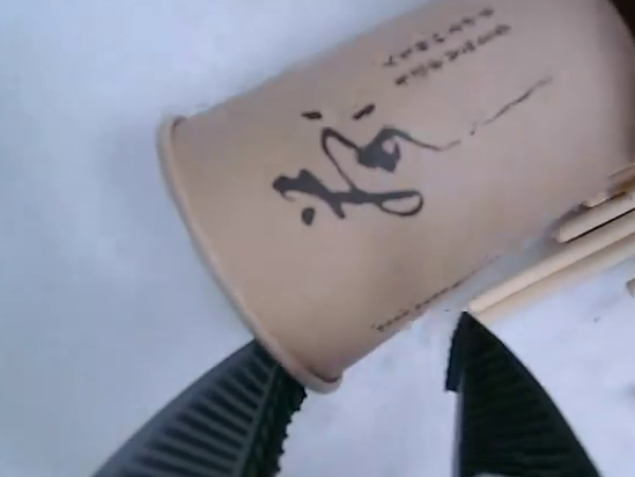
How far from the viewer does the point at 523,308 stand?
0.546 feet

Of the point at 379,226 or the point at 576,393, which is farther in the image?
the point at 576,393

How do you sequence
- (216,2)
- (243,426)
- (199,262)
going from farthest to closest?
(199,262) → (216,2) → (243,426)

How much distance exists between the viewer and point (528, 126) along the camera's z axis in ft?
0.346

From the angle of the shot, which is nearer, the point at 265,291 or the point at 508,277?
the point at 265,291

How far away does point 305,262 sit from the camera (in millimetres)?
103

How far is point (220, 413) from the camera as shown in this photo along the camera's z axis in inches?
3.85

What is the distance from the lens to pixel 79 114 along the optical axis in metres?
0.170

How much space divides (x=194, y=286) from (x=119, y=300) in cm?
2.9

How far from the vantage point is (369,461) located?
0.195 meters

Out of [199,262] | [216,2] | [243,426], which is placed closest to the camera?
[243,426]

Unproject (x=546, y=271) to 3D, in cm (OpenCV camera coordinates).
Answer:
(7.1, 1.0, 16.0)

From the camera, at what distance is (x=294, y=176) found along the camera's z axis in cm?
10.1

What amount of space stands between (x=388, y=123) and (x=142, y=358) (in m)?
0.139

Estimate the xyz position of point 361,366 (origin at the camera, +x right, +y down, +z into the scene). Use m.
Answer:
(0.015, 0.045, 0.183)

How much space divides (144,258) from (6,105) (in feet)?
0.213

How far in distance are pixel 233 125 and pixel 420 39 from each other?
1.66 inches

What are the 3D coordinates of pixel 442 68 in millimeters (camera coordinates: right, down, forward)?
(25, -34, 104)

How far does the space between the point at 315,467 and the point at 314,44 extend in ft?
0.494

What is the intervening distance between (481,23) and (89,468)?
0.216 meters

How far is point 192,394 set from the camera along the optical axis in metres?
0.102

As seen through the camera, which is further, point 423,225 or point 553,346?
point 553,346

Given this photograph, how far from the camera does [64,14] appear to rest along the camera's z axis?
6.36 inches
